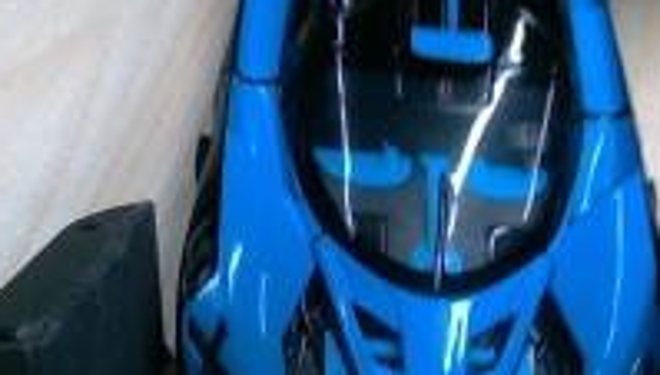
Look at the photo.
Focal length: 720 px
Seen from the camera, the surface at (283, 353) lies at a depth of 8.0 cm.
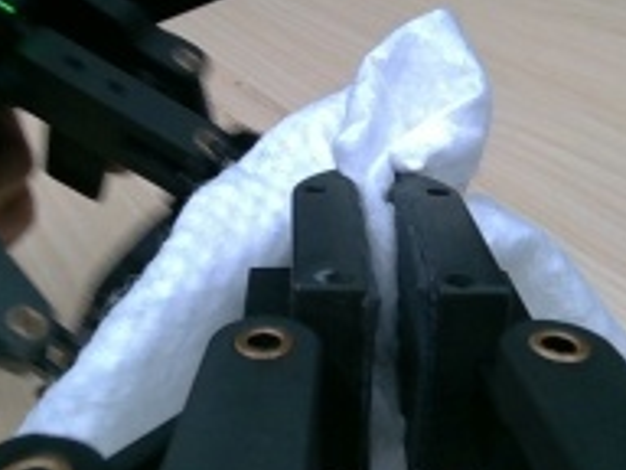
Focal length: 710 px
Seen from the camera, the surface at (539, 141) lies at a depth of 35.2 cm.
